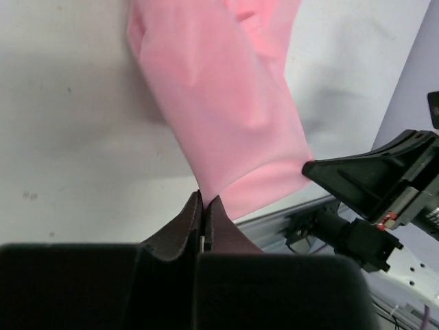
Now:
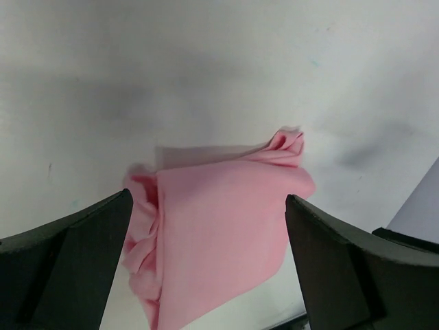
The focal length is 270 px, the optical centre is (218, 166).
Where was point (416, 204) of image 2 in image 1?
[421, 58]
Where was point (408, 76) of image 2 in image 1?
out of view
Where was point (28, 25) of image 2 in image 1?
out of view
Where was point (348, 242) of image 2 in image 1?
on the gripper
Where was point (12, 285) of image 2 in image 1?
on the gripper
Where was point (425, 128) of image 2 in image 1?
out of view
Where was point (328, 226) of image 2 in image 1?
on the gripper
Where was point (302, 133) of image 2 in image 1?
out of view
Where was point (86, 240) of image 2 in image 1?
on the gripper
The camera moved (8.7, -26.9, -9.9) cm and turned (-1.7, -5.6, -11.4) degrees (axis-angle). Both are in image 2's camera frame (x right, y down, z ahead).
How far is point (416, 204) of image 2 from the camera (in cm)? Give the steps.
Same point in image 1: (421, 58)
Lens distortion: small
Corrected for the turn = (421, 58) rotated by (1.7, 5.6, 11.4) degrees = (489, 88)
Disparity in y = 88 − 204 = -116 px
Pixels from centre = 88 − 166 = -78 px
Depth = (focal length × move down − pixels from centre × move ahead) ÷ disparity = (270 × (-26.9) − (-78) × (-9.9)) ÷ (-116) = (-7263 − 772.2) ÷ (-116) = -8035.2 ÷ (-116) = 69.3 cm
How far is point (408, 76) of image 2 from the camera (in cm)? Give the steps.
Same point in image 1: out of view, so can't triangulate
Depth by eye ≈ 36.2 cm
